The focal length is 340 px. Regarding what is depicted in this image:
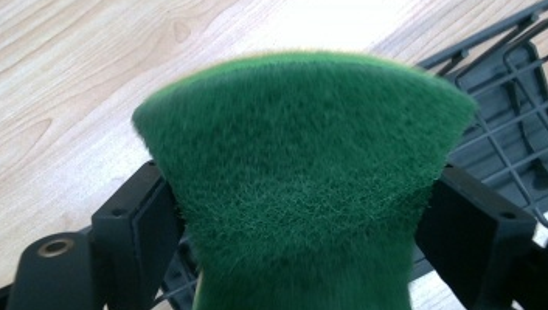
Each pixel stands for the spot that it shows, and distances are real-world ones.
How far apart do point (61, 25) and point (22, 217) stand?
0.13m

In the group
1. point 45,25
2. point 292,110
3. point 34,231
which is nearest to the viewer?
point 292,110

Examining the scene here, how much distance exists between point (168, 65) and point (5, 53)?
115 mm

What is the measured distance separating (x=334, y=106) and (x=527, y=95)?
0.488ft

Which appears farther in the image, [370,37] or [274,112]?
[370,37]

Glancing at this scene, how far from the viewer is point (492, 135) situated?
0.17 meters

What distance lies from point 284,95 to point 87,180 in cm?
19.0

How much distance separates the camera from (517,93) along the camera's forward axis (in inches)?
6.88

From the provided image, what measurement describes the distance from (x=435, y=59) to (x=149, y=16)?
0.626ft

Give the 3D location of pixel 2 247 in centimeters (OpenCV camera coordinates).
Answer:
(-17.2, 5.9, 20.6)

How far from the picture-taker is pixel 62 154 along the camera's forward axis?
0.21 meters

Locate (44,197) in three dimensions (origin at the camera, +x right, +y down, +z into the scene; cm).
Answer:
(-14.8, 2.7, 21.1)

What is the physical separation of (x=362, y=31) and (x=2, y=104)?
0.807ft

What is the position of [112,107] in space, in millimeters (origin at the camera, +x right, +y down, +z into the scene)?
(-107, -31, 219)

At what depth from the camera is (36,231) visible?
8.18 inches

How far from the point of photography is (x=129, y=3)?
0.23 meters

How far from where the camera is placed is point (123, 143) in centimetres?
21.5

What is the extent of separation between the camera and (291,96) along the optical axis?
70 mm

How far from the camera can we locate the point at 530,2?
0.23 metres

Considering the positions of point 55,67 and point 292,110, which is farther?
point 55,67

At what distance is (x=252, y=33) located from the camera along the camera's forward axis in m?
0.23

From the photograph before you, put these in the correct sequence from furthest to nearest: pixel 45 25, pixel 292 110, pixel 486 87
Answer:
1. pixel 45 25
2. pixel 486 87
3. pixel 292 110

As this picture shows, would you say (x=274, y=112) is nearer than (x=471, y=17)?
Yes
